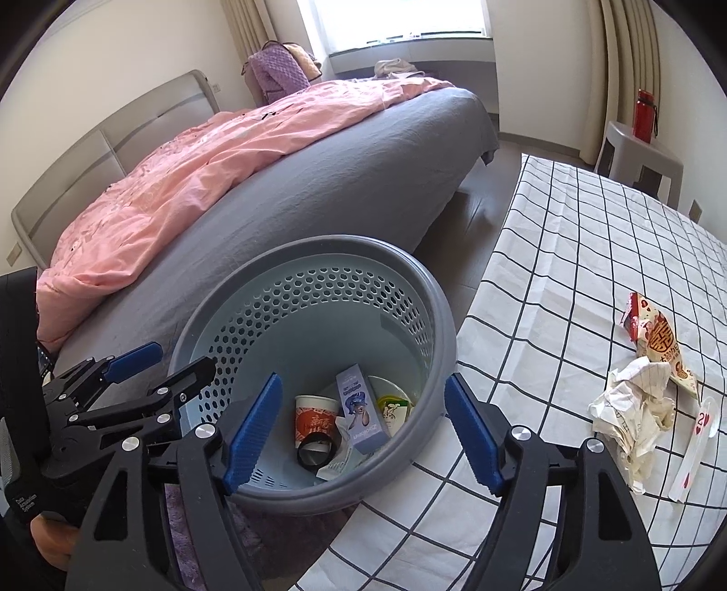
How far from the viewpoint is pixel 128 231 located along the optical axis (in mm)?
380

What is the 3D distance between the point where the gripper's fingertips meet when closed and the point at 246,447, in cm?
6.6

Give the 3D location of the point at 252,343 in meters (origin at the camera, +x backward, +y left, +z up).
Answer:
(-0.335, 0.142, -0.049)

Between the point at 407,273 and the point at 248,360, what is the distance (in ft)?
0.751

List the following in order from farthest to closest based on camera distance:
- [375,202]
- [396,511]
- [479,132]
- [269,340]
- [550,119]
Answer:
[550,119] → [479,132] → [375,202] → [269,340] → [396,511]

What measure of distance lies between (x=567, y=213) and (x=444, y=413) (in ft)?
0.973

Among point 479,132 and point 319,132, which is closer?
point 319,132

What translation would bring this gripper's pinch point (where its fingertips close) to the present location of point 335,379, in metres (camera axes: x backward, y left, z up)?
(-0.328, 0.049, -0.089)

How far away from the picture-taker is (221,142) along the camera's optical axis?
528 millimetres

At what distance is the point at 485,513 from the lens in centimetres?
12.2

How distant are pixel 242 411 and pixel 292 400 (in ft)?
1.137

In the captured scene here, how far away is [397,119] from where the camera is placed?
53.9cm

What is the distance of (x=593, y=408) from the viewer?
0.457 feet

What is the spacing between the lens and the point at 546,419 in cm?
15.1

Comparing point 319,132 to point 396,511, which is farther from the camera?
point 319,132

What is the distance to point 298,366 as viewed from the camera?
0.399 m

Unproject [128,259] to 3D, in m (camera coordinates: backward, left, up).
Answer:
(-0.306, 0.355, 0.068)

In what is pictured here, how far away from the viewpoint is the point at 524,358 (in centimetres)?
18.2

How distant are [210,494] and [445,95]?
1012 mm

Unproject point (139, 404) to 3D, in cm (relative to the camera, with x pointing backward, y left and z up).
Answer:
(-10.0, 11.3, -5.1)

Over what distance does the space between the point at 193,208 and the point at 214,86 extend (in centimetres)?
231.8

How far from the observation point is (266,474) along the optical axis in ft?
0.734

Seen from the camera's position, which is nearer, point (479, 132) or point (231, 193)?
point (231, 193)

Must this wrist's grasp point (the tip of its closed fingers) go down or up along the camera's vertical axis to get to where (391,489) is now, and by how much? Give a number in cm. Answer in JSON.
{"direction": "down", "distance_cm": 7.7}

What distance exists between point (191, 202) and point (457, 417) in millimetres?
451

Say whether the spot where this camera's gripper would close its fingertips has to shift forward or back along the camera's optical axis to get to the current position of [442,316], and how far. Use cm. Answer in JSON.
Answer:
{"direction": "forward", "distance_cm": 6.6}

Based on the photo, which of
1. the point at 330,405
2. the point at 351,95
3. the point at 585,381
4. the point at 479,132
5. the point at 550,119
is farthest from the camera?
the point at 550,119
